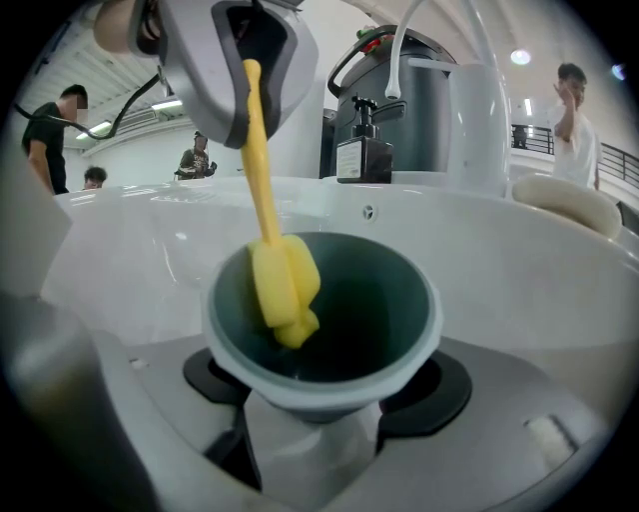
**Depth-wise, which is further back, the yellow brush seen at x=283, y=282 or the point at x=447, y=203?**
point at x=447, y=203

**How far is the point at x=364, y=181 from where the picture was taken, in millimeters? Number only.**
213

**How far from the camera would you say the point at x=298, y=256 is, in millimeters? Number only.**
69

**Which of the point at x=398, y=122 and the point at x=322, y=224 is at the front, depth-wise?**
point at x=322, y=224

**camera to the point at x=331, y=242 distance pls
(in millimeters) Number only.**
94

